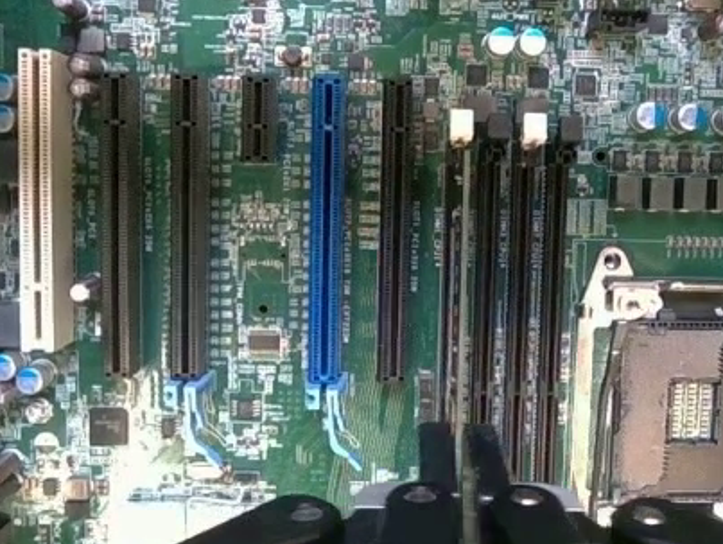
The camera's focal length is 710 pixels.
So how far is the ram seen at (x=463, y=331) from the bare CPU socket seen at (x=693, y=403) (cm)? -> 7.7 cm.
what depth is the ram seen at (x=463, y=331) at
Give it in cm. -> 21.4 cm.
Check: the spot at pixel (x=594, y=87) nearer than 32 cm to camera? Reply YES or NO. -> YES.
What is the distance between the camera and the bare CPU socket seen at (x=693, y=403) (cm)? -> 21.8 cm.
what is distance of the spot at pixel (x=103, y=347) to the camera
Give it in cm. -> 21.5 cm.
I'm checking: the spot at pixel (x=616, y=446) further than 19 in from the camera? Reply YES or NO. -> NO.
